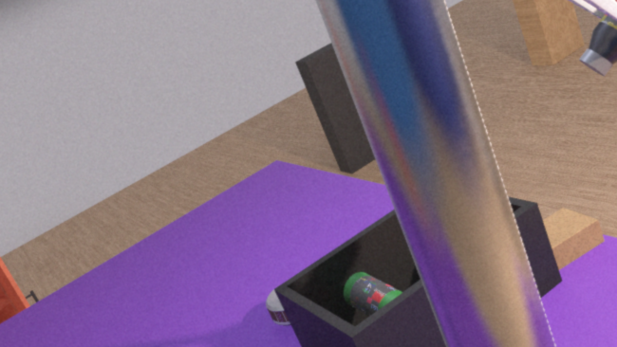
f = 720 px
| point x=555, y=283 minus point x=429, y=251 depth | 439 mm |
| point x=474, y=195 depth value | 482 mm |
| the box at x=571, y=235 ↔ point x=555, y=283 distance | 72 mm |
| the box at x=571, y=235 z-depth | 969 mm |
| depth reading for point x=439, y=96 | 458 mm |
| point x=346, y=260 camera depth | 1009 mm |
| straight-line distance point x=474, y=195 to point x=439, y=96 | 73 mm |
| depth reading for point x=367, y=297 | 939 mm |
